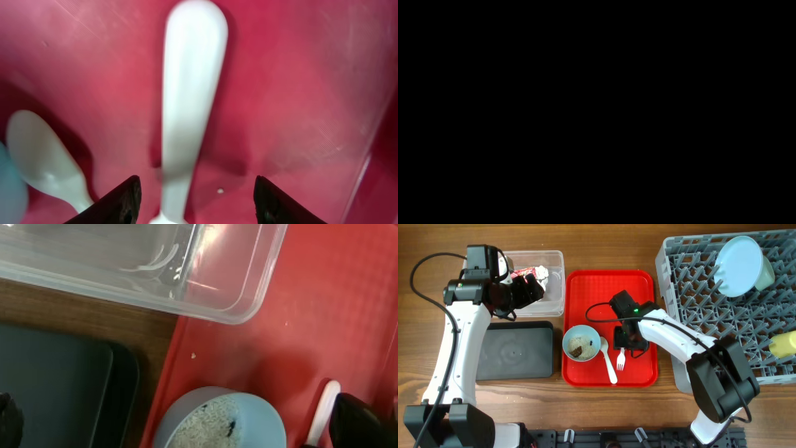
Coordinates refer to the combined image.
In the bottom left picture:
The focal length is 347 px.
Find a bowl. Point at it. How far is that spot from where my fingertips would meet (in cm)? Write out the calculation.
Where the fingertips would meet: pixel (173, 411), depth ≈ 9.5 cm
Bowl: pixel (224, 437), depth ≈ 32.0 cm
Forward = object depth − fingertip depth = 32.0 − 9.5 = 22.5 cm
Right of the fingertips ≈ 4.4 cm
Down from the fingertips ≈ 10.4 cm
Distance = √(forward² + right² + down²) = √(22.5² + 4.4² + 10.4²) = 25.2 cm
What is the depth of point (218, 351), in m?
0.316
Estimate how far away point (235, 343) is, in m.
0.323
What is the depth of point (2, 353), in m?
0.244
